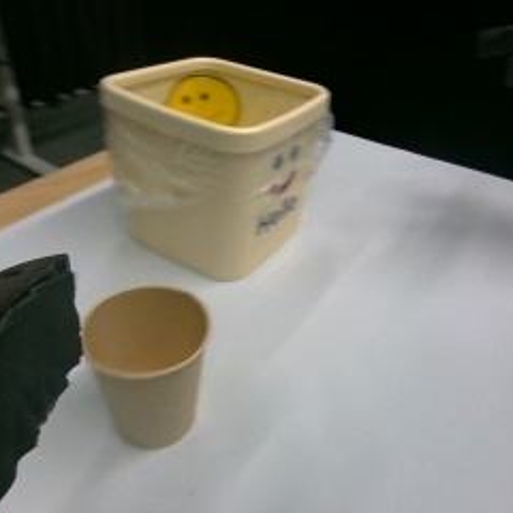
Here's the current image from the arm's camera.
Q1. For a 3.8 centimetres opening, is the cup at (146, 325) narrow enough? Write 1 for yes and 0 for no.
A1. 0

Q2. Give the depth of the cup at (146, 325) relative to the camera. [cm] Number only.
A2. 30.3

Q3. Longest side of the cup at (146, 325) — how long? [cm] Number only.
A3. 9.9

Q4. From the camera, how far is the yellow smiley at (204, 95)? [cm] Number only.
A4. 49.3

